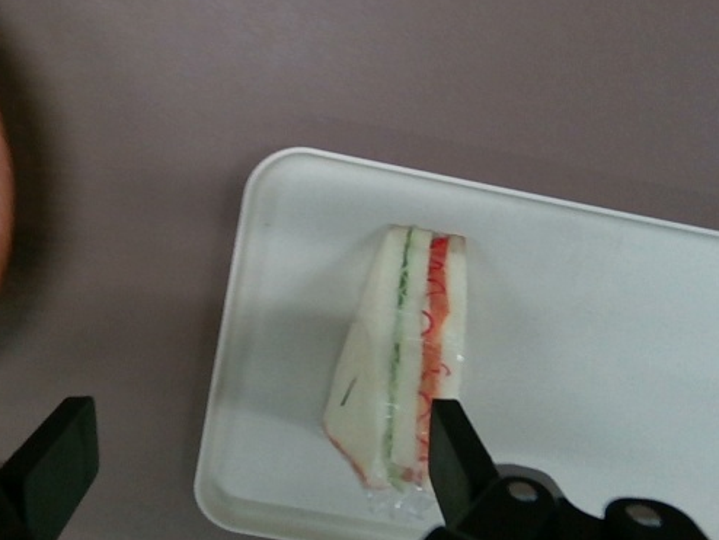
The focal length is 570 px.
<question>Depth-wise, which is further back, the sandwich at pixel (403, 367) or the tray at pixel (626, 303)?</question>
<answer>The tray.</answer>
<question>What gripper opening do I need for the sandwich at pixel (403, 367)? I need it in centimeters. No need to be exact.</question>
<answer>7 cm.</answer>
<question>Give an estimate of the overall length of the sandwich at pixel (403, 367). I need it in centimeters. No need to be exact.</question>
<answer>15 cm.</answer>
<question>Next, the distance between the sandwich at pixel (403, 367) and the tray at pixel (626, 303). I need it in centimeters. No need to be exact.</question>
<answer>16 cm.</answer>
